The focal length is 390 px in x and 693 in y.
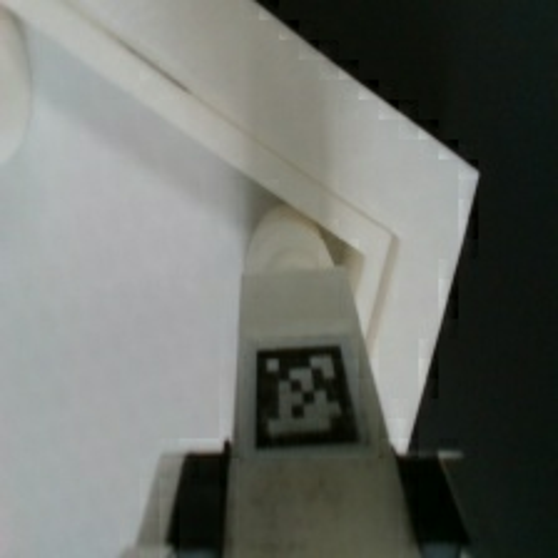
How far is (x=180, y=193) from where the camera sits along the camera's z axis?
0.15 metres

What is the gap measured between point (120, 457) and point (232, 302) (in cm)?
5.8

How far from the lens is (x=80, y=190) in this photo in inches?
5.66

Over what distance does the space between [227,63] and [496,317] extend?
0.12 metres

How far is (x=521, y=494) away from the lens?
0.18 metres

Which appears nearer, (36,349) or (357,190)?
(357,190)

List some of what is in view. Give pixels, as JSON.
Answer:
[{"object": "leg", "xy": [305, 374]}]

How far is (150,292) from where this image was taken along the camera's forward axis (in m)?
0.15

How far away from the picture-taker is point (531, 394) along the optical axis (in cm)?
17.1

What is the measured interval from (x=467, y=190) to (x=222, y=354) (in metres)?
0.09

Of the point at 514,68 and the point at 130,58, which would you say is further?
the point at 514,68

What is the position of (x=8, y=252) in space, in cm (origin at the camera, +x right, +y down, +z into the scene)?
(-10.1, -0.4, 14.5)

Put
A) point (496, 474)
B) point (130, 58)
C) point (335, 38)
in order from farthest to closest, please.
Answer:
point (496, 474) > point (335, 38) > point (130, 58)

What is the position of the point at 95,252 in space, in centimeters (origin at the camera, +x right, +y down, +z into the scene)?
(-7.0, -0.5, 14.7)

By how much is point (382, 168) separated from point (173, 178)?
0.07 m

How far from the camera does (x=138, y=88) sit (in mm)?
116

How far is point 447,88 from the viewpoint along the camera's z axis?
0.15 m

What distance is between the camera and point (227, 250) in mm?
151
